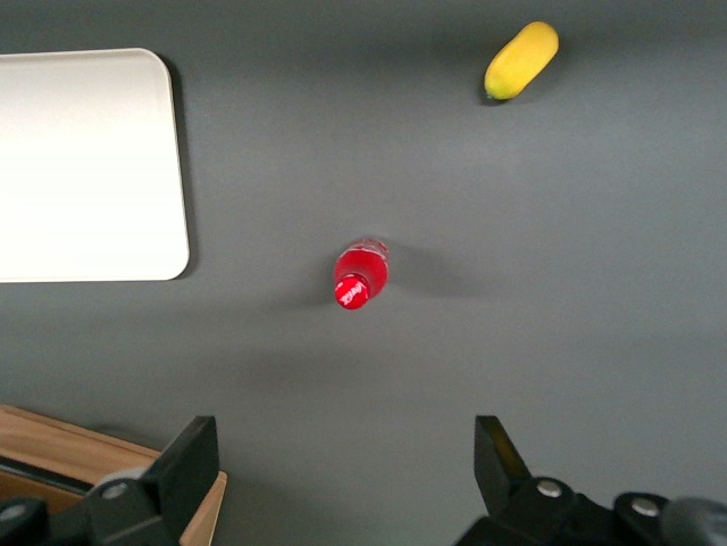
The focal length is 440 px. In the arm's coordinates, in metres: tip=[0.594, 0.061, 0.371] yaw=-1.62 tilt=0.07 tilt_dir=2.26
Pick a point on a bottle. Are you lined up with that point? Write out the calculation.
Bottle: pixel (361, 266)
Spot straight below the gripper: (372, 290)
Offset right in the image ~ -0.009 m
Offset up in the image ~ 0.019 m
Image right, in the arm's axes = (cos(yaw), sin(yaw)) = (cos(-1.62), sin(-1.62)) = (-0.049, -0.999)
Image up, in the arm's axes = (-sin(yaw), cos(yaw)) = (0.999, -0.049)
Move = offset right * image right + offset up * image up = -0.009 * (-0.049, -0.999) + 0.019 * (0.999, -0.049) = (0.019, 0.008) m
Target = tip + move = (0.594, 0.061) + (0.019, 0.008) = (0.613, 0.069) m
Length of the move = sqrt(0.019**2 + 0.008**2) = 0.021 m
Lined up (within 0.02 m)? 0.021 >= 0.02, so no
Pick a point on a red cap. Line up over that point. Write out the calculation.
Red cap: pixel (352, 289)
Spot straight below the gripper: (372, 290)
Offset right in the image ~ -0.014 m
Offset up in the image ~ 0.005 m
Image right, in the arm's axes = (cos(yaw), sin(yaw)) = (cos(-1.62), sin(-1.62)) = (-0.049, -0.999)
Image up, in the arm's axes = (-sin(yaw), cos(yaw)) = (0.999, -0.049)
Move = offset right * image right + offset up * image up = -0.014 * (-0.049, -0.999) + 0.005 * (0.999, -0.049) = (0.006, 0.014) m
Target = tip + move = (0.594, 0.061) + (0.006, 0.014) = (0.600, 0.075) m
Length of the move = sqrt(0.006**2 + 0.014**2) = 0.015 m
Lined up before moving (within 0.02 m)? 0.015 < 0.02, so yes
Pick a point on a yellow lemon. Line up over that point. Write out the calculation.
Yellow lemon: pixel (531, 50)
Spot straight below the gripper: (372, 290)
Offset right in the image ~ 0.158 m
Offset up in the image ~ 0.217 m
Image right, in the arm's axes = (cos(yaw), sin(yaw)) = (cos(-1.62), sin(-1.62)) = (-0.049, -0.999)
Image up, in the arm's axes = (-sin(yaw), cos(yaw)) = (0.999, -0.049)
Move = offset right * image right + offset up * image up = 0.158 * (-0.049, -0.999) + 0.217 * (0.999, -0.049) = (0.209, -0.168) m
Target = tip + move = (0.594, 0.061) + (0.209, -0.168) = (0.803, -0.107) m
Length of the move = sqrt(0.209**2 + (-0.168)**2) = 0.268 m
Lined up before moving (within 0.02 m)? 0.268 >= 0.02, so no
